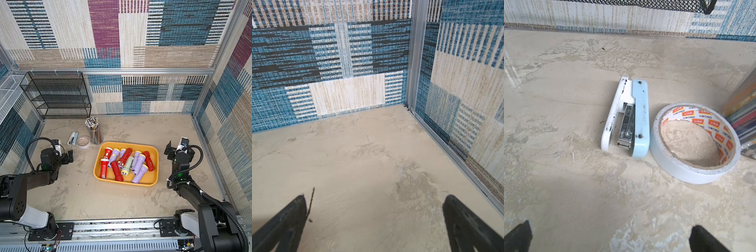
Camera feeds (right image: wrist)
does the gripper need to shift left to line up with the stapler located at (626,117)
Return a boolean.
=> False
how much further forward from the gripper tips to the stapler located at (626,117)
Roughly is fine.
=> Something like 12 centimetres.
